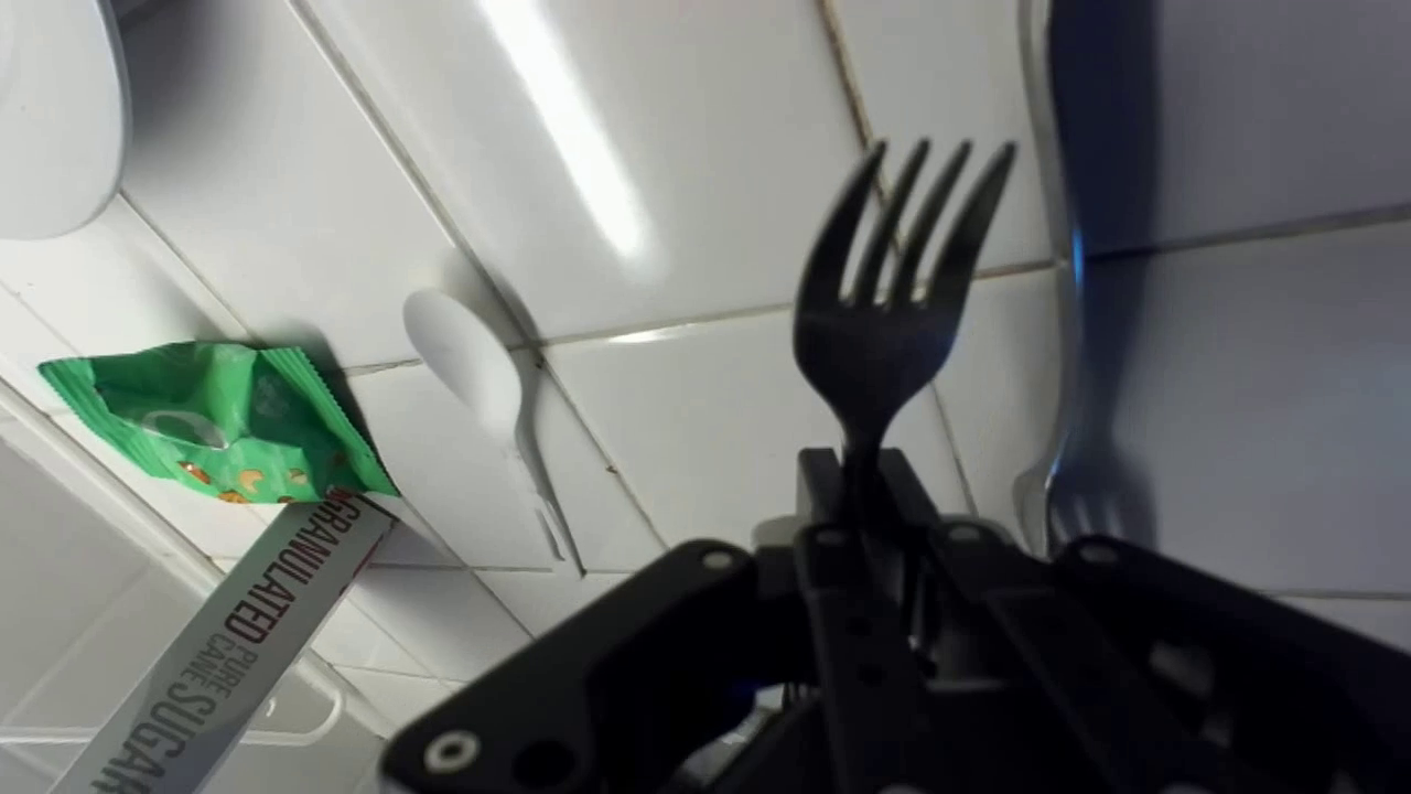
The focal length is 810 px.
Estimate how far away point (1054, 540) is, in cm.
21.7
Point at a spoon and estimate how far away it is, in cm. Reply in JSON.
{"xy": [458, 345], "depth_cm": 23.3}
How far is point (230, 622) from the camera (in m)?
0.290
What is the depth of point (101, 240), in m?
0.264
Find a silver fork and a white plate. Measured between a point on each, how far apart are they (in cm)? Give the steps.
Silver fork: at (874, 343), depth: about 14.0 cm
White plate: at (66, 125), depth: about 19.7 cm
Gap in the image plane: about 19.4 cm
Depth gap = 19.7 - 14.0 = 5.7 cm
Straight-line distance = sqrt(gap in the image plane^2 + depth gap^2) = sqrt(19.4^2 + 5.7^2) = 20.2 cm
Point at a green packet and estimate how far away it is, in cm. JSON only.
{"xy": [217, 411], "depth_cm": 27.4}
